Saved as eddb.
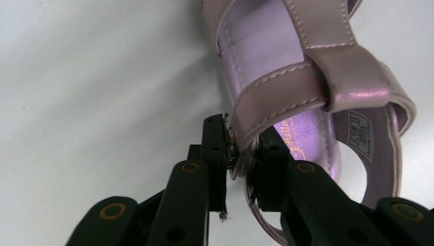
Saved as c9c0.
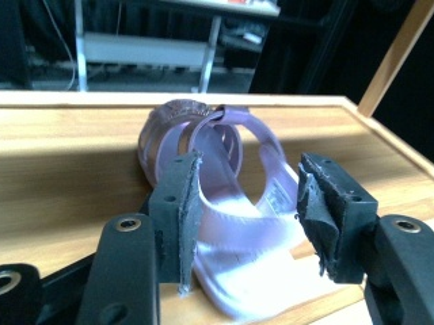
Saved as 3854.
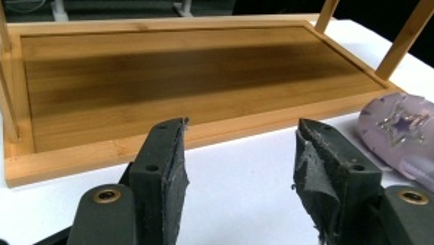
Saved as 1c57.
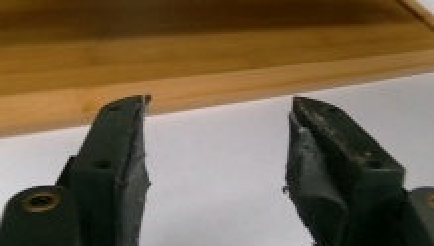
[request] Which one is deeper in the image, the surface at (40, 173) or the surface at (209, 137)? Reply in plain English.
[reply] Of the surface at (209, 137) and the surface at (40, 173), the one farther from the camera is the surface at (209, 137).
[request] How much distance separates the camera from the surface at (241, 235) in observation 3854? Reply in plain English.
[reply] Relative to the camera, the surface at (241, 235) in observation 3854 sits at a depth of 8.9 inches.
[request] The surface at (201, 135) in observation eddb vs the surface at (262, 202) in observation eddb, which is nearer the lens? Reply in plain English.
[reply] Between the surface at (201, 135) in observation eddb and the surface at (262, 202) in observation eddb, the one closer to the camera is the surface at (262, 202) in observation eddb.
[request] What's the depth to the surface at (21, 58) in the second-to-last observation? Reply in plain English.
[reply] Seen from the camera, the surface at (21, 58) in the second-to-last observation lies at a depth of 12.5 inches.
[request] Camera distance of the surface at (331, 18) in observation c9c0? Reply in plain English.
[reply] The surface at (331, 18) in observation c9c0 is at a depth of 50.2 inches.
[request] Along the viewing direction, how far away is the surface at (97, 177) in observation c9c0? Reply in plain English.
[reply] The camera sees the surface at (97, 177) in observation c9c0 at a depth of 8.1 inches.
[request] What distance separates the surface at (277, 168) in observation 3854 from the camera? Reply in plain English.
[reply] The distance from the camera to the surface at (277, 168) in observation 3854 comes out to 11.2 inches.
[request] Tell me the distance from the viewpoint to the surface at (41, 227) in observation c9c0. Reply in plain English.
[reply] The depth of the surface at (41, 227) in observation c9c0 is 6.5 inches.
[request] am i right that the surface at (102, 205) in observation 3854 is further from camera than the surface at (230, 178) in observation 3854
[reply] No.
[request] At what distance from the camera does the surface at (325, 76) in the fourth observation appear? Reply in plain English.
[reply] The surface at (325, 76) in the fourth observation sits 12.6 inches from the camera.
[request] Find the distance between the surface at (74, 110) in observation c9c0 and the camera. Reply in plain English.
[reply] The estimated depth of the surface at (74, 110) in observation c9c0 from the camera is 10.1 inches.
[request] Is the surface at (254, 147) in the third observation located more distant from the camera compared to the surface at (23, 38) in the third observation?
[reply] No.
